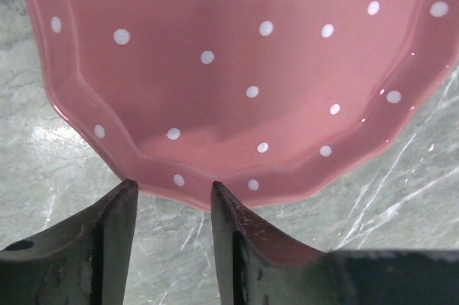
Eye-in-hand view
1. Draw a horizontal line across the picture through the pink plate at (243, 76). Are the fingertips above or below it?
Below.
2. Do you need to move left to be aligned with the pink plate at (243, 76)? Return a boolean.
False
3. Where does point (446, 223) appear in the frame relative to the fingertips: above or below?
Below.
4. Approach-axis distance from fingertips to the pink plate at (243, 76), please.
4.6 cm forward.
